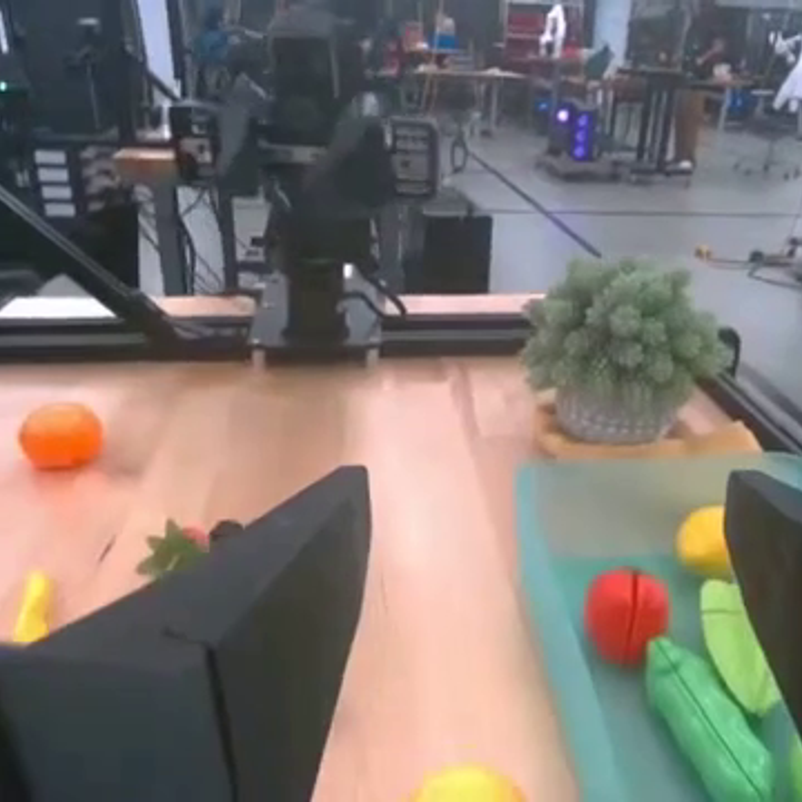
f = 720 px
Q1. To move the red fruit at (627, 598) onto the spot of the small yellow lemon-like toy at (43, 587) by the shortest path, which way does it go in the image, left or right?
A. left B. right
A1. A

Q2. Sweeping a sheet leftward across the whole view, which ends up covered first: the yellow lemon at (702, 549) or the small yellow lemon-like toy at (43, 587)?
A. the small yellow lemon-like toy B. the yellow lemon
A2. B

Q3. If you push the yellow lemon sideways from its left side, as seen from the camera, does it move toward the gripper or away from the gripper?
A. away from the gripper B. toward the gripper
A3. A

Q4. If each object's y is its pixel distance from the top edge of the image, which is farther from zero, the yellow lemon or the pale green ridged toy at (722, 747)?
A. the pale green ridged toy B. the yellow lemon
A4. A

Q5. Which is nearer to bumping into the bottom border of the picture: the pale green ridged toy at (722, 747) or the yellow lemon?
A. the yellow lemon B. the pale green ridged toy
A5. B

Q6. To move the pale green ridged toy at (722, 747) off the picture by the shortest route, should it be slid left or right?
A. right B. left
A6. A

